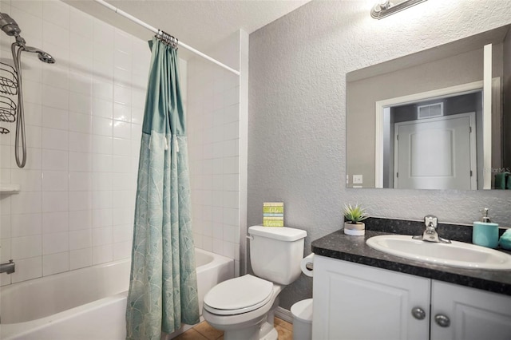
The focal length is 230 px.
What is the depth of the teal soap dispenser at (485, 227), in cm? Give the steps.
Edge pixels: (486, 207), (485, 246)
True span ~ 17.6 cm
Span in the image = sqrt((486 - 485)**2 + (246 - 207)**2) = 39 px
Depth = focal length * true span / span in the image = 230 * 17.6 / 39 = 103.8 cm
